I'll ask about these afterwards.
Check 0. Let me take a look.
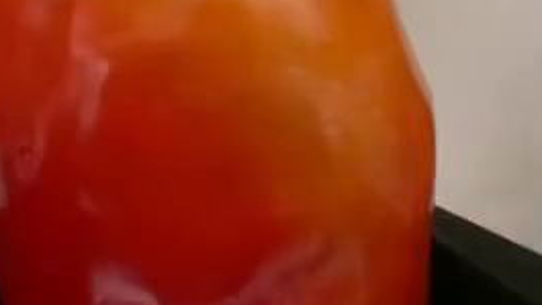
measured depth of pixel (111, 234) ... 69 mm
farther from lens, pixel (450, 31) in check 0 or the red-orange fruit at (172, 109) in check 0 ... Pixel (450, 31) in check 0
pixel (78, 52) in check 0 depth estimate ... 65 mm
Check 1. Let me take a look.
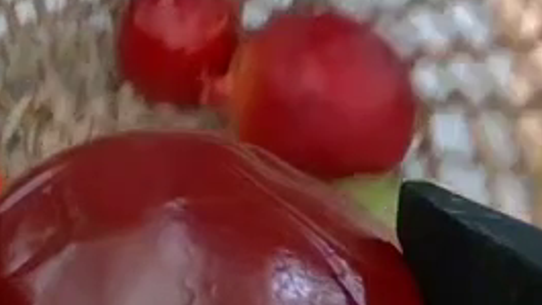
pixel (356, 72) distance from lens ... 270 mm
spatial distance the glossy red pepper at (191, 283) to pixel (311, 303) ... 15 mm
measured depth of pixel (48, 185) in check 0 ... 69 mm
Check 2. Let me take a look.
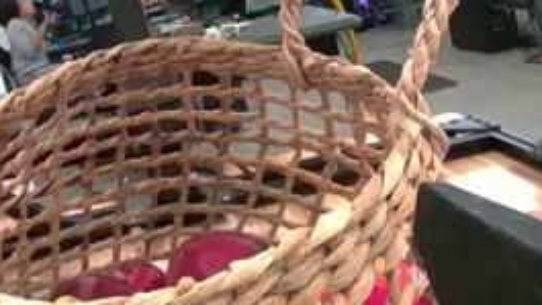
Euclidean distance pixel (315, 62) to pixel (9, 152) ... 194 mm
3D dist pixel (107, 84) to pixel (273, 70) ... 112 mm
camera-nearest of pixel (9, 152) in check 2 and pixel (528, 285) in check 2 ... Pixel (528, 285) in check 2
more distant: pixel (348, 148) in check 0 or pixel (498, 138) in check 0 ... Pixel (498, 138) in check 0
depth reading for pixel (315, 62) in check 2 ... 401 mm
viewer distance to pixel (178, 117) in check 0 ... 67 mm
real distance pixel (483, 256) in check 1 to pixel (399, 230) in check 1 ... 23 mm
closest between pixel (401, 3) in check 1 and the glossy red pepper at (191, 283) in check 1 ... The glossy red pepper at (191, 283) in check 1
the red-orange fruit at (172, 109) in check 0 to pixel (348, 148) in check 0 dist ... 20 mm
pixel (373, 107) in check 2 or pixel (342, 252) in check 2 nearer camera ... Pixel (342, 252) in check 2
